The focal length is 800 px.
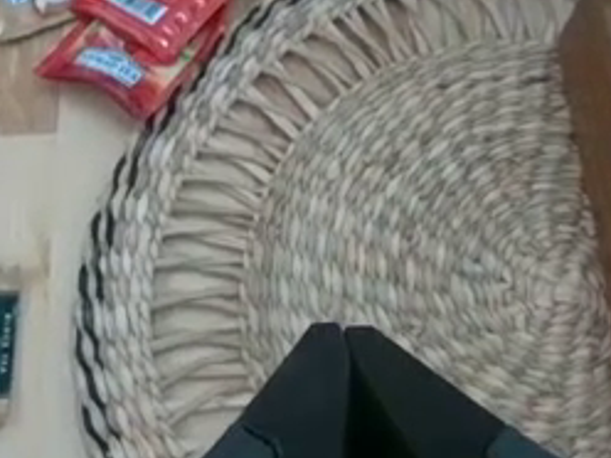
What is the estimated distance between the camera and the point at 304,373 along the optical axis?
3.50 inches

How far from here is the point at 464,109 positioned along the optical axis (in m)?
0.367

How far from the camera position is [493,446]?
2.83 inches

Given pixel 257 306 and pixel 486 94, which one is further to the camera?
pixel 486 94

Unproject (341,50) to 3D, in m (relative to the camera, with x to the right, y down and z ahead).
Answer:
(0.016, -0.084, 0.379)

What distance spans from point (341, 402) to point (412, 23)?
0.332 meters

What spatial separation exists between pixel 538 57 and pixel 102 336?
0.237m

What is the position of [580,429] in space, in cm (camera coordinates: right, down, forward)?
(10.4, 7.6, 30.9)

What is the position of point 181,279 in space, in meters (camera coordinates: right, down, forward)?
(-0.051, 0.021, 0.327)

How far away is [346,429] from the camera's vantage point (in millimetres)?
77

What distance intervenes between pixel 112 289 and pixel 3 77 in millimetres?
122

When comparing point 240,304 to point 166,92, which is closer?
point 240,304

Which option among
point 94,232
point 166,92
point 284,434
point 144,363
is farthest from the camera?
point 166,92

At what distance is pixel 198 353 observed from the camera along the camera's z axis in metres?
0.314

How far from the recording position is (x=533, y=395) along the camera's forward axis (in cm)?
31.3

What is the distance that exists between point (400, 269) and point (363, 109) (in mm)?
79

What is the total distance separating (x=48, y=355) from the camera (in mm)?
312

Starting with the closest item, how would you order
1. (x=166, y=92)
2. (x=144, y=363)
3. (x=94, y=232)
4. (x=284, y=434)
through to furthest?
(x=284, y=434), (x=144, y=363), (x=94, y=232), (x=166, y=92)

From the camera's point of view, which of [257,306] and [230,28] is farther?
[230,28]

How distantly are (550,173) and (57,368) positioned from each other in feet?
0.733

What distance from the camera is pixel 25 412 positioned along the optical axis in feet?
0.993

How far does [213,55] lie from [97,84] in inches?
2.22

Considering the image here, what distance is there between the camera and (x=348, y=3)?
388 mm
